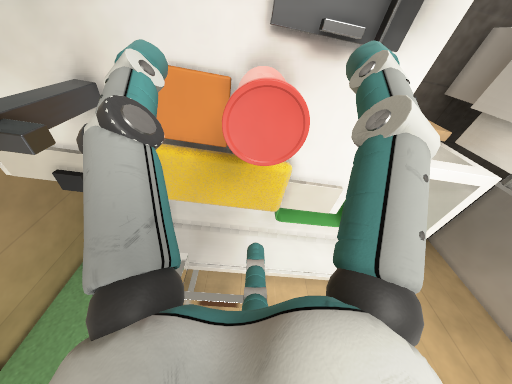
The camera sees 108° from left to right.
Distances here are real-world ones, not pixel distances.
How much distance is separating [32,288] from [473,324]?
2.794 m

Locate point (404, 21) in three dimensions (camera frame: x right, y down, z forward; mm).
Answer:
(210, -241, 266)

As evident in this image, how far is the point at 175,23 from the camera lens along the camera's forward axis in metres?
0.276

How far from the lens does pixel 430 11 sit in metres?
0.267

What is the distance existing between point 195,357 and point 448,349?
207.2 centimetres

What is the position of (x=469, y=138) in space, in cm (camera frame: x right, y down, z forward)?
(104.9, -26.3, 92.2)

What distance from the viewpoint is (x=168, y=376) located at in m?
0.029

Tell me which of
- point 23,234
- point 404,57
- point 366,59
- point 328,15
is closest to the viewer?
point 366,59

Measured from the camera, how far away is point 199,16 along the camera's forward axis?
272 millimetres

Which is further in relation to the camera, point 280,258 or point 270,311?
point 280,258

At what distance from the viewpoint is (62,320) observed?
3.002 feet

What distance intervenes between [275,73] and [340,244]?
252 mm

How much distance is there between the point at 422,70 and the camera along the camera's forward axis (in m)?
0.314

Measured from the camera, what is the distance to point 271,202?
0.464m

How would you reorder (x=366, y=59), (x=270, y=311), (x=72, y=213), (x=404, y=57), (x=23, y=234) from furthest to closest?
(x=72, y=213), (x=23, y=234), (x=404, y=57), (x=366, y=59), (x=270, y=311)

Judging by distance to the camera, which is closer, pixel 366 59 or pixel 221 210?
pixel 366 59

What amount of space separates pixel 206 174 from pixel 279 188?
16.7cm

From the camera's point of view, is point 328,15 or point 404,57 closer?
point 328,15

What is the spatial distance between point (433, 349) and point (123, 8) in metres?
2.135

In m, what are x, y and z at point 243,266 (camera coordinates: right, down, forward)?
(-0.083, 0.493, 1.241)

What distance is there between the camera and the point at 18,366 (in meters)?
0.784

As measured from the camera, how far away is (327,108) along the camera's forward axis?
353mm

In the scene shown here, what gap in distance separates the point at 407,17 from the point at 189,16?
309 mm
